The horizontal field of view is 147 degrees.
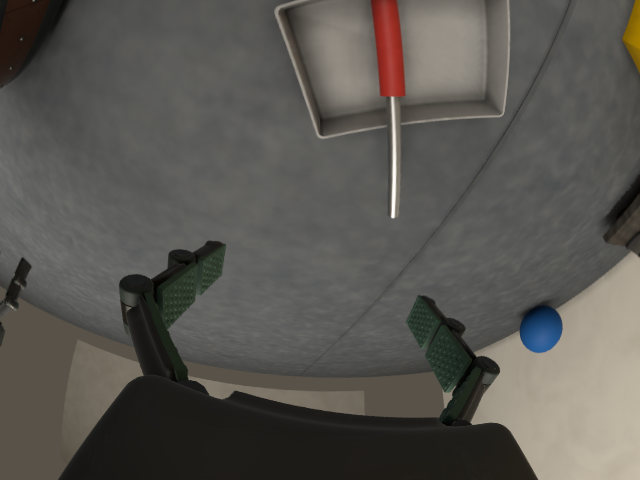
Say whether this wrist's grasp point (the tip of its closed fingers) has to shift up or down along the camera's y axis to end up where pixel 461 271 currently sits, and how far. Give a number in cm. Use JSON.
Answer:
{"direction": "down", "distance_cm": 5.5}

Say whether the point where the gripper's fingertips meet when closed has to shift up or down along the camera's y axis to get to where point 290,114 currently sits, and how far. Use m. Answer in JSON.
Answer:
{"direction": "up", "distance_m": 0.196}

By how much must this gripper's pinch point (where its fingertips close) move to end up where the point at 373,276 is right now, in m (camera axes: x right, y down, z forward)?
(0.136, 0.061, 0.459)

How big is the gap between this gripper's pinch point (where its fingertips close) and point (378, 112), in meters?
0.23

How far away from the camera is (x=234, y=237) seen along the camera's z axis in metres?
0.50

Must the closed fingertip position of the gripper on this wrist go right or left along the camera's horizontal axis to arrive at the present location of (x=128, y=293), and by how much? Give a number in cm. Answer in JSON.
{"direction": "left", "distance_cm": 7.6}

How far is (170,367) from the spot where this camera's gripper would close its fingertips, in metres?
0.12

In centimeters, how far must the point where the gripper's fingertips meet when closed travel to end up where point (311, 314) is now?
71.1

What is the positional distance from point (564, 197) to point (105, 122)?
0.92 m

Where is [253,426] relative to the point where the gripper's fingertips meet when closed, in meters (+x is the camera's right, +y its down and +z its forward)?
(-0.012, 0.000, -0.134)

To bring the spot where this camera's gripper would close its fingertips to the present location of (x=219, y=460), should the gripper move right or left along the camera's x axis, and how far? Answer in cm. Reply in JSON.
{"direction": "left", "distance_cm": 1.6}

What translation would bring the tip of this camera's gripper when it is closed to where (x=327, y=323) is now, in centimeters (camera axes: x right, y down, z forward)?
(2.8, 28.6, 75.1)

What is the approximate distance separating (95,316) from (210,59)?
1.99 m

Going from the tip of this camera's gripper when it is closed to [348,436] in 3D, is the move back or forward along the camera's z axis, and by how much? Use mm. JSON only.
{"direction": "back", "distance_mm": 131}

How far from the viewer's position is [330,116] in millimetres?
296

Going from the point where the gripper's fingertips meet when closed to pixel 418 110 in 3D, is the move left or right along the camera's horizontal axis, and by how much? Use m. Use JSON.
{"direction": "right", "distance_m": 0.120}

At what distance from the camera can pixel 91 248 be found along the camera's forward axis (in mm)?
550

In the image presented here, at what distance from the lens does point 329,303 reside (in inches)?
30.01

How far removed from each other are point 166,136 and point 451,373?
16.83 inches

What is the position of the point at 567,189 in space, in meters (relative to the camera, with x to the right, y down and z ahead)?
(0.553, -0.113, 0.355)
